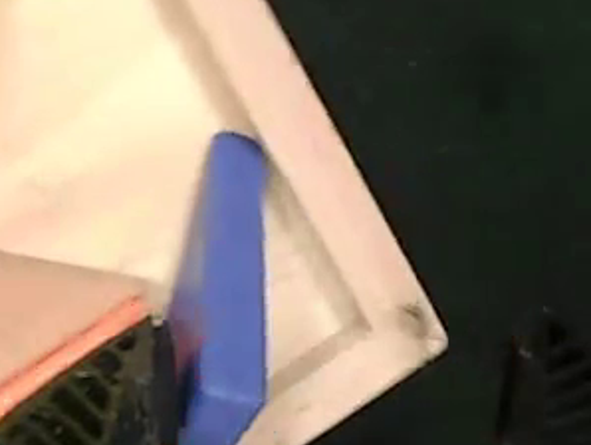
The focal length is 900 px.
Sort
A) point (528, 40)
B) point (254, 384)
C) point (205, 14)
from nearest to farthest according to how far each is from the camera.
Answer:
point (254, 384) → point (205, 14) → point (528, 40)

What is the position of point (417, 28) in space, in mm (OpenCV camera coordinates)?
(20, -32, 149)

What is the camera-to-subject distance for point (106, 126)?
0.137 metres

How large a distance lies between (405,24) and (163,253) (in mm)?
54

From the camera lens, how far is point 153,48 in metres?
0.136

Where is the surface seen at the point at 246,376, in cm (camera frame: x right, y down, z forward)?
(-0.6, 1.9, 11.3)

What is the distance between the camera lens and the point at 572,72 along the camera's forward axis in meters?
0.158

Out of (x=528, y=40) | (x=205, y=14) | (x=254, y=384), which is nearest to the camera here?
(x=254, y=384)

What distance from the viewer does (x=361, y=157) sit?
0.496ft

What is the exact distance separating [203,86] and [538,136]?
60mm

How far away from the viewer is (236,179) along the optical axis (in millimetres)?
136

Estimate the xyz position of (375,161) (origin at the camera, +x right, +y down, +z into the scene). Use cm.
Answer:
(1.3, -1.0, 15.2)

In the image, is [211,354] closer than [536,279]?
Yes

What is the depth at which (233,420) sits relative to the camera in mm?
114

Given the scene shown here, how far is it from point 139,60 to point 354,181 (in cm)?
3.9

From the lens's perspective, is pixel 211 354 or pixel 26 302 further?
pixel 26 302

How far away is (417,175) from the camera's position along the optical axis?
0.154m

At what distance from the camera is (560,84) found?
0.158 metres

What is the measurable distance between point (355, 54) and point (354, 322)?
1.78 inches

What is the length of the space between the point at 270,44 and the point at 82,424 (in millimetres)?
64

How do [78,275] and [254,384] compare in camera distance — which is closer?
[254,384]

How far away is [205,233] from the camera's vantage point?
13.0 cm
